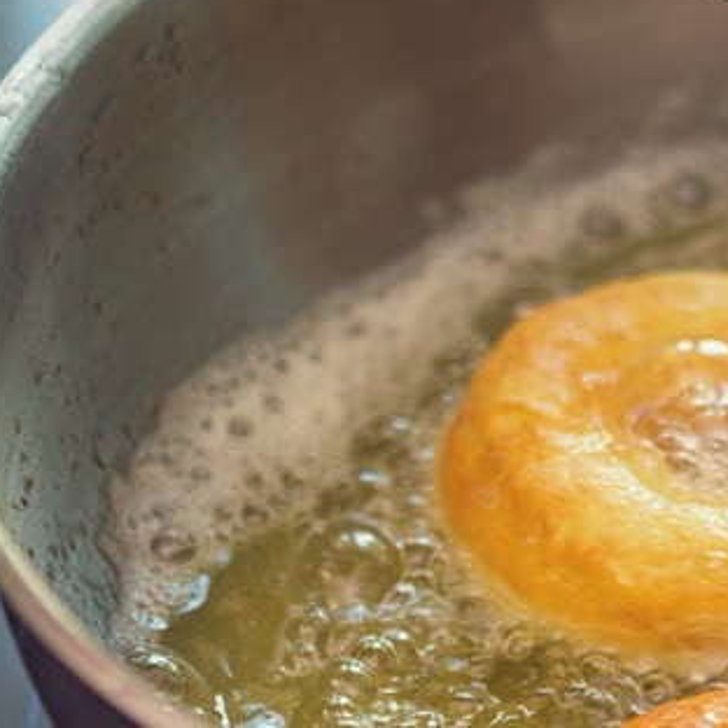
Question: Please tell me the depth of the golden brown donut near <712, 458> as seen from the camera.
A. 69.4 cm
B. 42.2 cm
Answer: B

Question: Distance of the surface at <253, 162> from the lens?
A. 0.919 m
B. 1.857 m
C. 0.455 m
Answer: C

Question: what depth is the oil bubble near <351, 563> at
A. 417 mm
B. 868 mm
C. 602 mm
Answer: A

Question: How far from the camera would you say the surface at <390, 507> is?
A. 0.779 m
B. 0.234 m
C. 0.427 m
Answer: C

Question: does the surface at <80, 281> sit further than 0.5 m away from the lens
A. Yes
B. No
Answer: B

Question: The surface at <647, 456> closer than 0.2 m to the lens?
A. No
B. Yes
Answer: A

